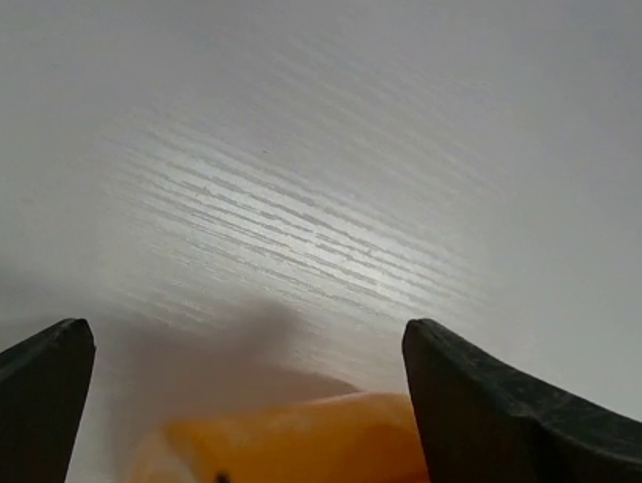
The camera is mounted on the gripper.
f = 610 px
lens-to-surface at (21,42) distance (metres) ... 0.15
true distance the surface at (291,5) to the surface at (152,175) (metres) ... 0.06
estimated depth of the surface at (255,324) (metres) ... 0.18
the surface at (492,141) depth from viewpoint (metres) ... 0.21
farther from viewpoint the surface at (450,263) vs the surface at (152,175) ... surface at (450,263)
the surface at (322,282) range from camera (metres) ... 0.18
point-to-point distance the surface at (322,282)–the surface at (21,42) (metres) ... 0.10
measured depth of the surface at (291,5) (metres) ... 0.18
